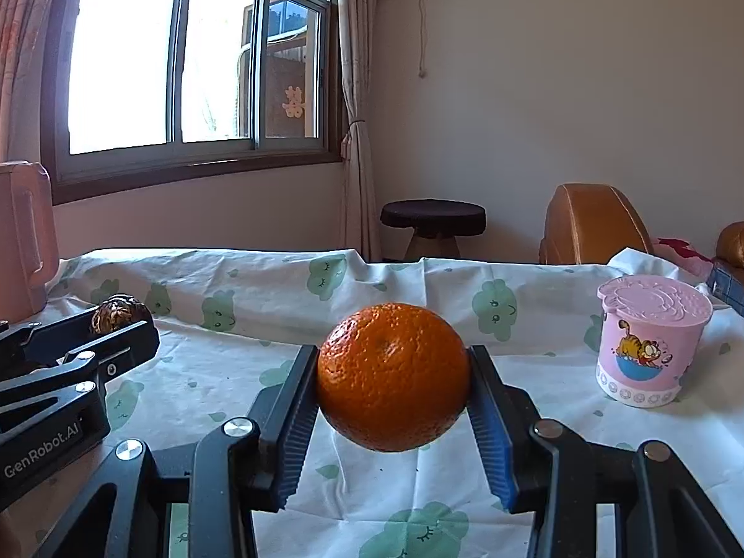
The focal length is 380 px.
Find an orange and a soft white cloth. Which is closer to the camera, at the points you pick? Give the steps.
Orange: pixel (393, 364), depth ≈ 9.7 cm
Soft white cloth: pixel (297, 294), depth ≈ 38.1 cm
Compare the depths: 9.7 < 38.1
Closer to the camera: orange
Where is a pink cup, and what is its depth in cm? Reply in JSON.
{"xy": [655, 322], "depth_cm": 21.8}
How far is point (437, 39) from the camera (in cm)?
224.1
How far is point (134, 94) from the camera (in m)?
1.144
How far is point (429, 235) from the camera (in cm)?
206.5
